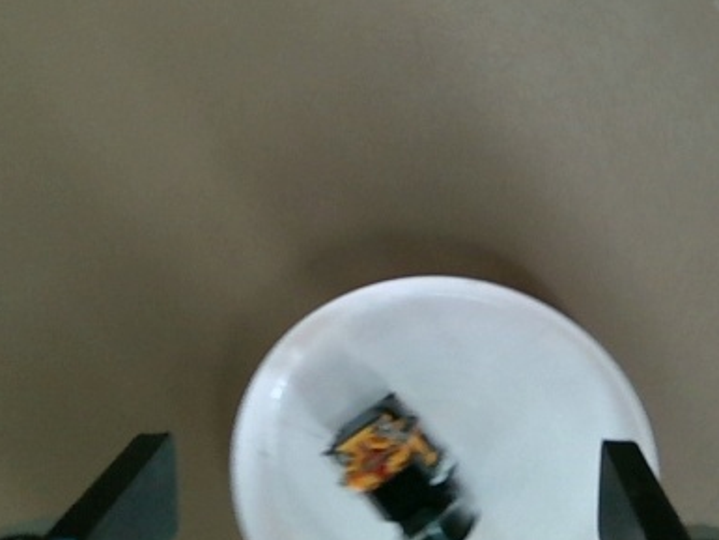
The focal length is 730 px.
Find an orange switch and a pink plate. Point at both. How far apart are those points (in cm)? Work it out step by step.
Orange switch: pixel (398, 475), depth ≈ 29.7 cm
Pink plate: pixel (559, 359), depth ≈ 31.1 cm
Offset across the image ≈ 8.2 cm
Depth offset = 31.1 - 29.7 = 1.4 cm
Total distance = √(offset across the image² + depth offset²) = √(8.2² + 1.4²) = 8.3 cm
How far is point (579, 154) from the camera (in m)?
0.309
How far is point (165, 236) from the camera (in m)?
0.328
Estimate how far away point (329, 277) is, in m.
0.324
